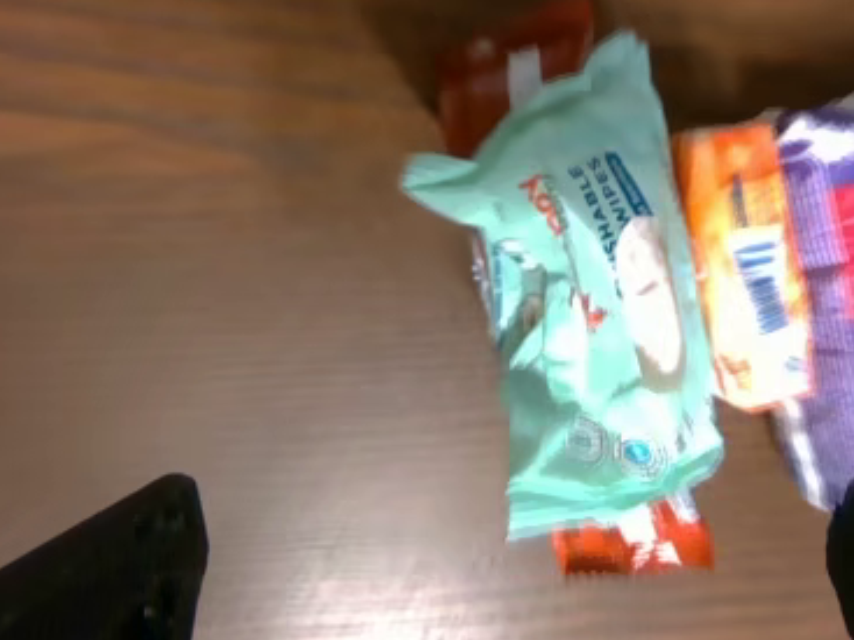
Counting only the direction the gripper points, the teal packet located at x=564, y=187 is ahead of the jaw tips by 88 millimeters.
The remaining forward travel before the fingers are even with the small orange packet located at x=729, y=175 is 108 millimeters.
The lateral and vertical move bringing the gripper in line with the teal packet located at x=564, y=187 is 12 millimeters to the right and 10 millimeters up.
